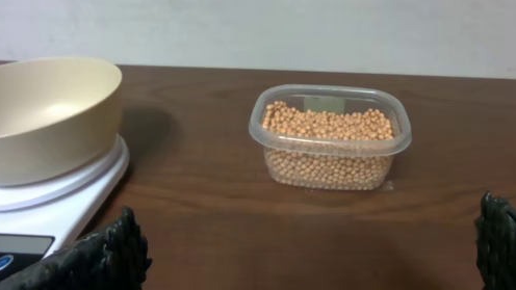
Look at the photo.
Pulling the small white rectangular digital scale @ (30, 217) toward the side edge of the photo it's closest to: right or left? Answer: Left
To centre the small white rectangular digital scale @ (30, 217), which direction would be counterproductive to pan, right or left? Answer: Right
